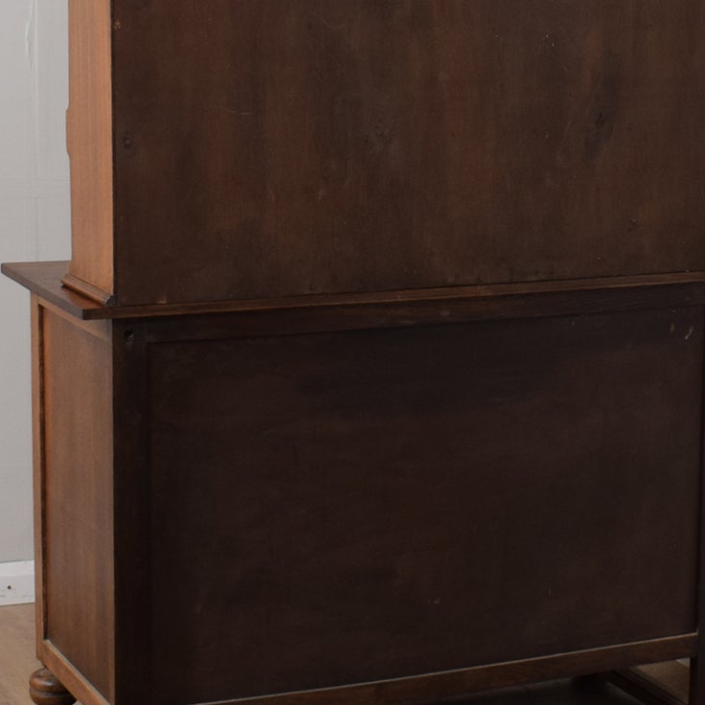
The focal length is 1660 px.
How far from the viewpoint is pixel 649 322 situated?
2.71 m

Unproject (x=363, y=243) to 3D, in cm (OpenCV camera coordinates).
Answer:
(2, -16, 247)

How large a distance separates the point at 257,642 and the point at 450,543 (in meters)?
0.34

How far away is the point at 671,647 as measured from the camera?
2.81 meters

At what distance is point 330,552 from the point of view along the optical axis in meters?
2.57

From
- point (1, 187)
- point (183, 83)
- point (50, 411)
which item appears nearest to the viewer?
point (183, 83)

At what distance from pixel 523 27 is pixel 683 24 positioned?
11.4 inches

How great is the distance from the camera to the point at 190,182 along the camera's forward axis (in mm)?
2358

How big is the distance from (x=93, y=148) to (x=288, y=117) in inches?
11.4

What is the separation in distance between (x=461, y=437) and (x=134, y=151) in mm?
696

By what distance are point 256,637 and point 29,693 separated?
646mm

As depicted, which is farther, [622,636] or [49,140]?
[49,140]

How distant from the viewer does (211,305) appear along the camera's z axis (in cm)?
240

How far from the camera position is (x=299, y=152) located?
241 cm

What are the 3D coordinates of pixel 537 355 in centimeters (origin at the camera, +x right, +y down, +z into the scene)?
(30, 1, 264)

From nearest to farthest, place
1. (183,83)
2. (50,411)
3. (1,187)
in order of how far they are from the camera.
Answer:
(183,83) < (50,411) < (1,187)

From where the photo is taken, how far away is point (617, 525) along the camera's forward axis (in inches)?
108

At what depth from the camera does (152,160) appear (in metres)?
2.33

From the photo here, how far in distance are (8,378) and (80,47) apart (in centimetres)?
124

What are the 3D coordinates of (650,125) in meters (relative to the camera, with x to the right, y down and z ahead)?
(0.48, -0.36, 2.62)

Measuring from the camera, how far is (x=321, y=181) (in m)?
2.43

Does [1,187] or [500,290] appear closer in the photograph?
[500,290]
